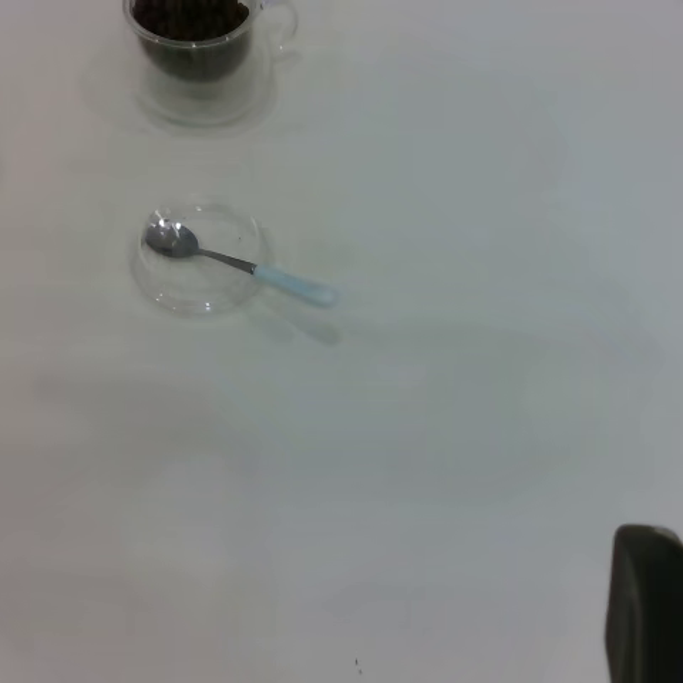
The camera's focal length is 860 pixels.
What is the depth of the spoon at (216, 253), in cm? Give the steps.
Real size ≈ 13.0 cm
Edges: (145, 230), (337, 294)
Size in pixels = √((337 - 145)² + (294 - 230)²) = 202 px
Depth = focal length × real size / size in pixels = 860 × 13.0 / 202 = 55.3 cm
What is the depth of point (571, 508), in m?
0.491
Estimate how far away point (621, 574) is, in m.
0.116
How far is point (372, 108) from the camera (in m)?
0.640
